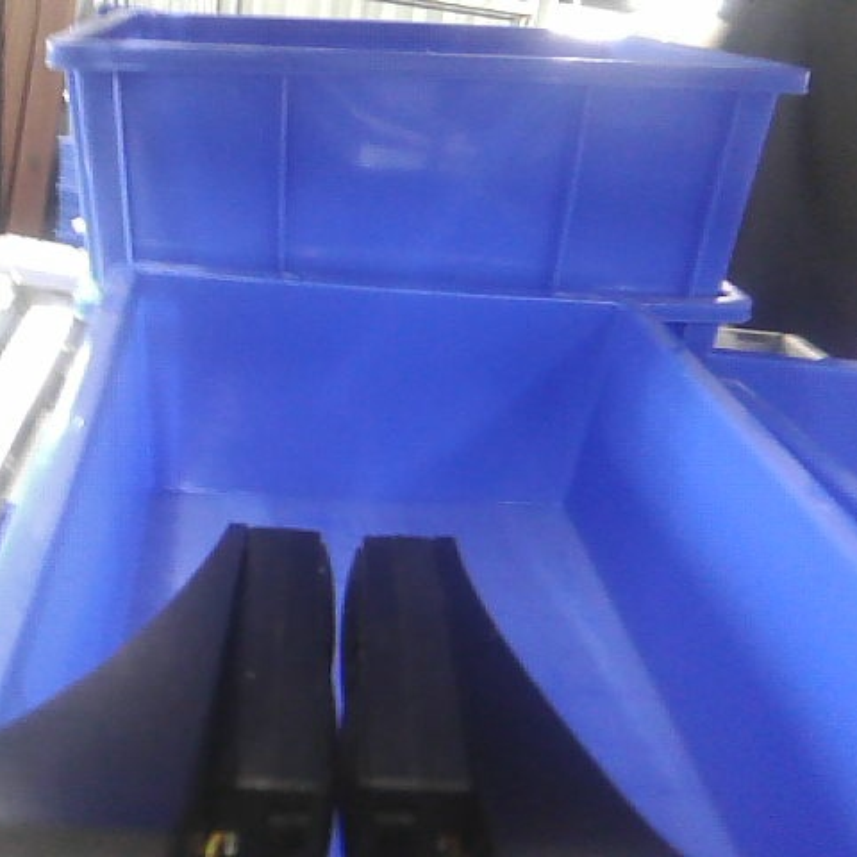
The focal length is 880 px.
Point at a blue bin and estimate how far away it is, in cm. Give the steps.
Position in the image: (425, 156)
Edges: (79, 143), (754, 166)
Size in the image = √((754 − 79)² + (166 − 143)²) = 675 px
True size ≈ 43.6 cm
Depth = focal length × true size ÷ size in the image = 880 × 43.6 ÷ 675 = 56.8 cm
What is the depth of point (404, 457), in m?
0.631
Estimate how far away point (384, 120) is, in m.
0.556
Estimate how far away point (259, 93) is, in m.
0.545
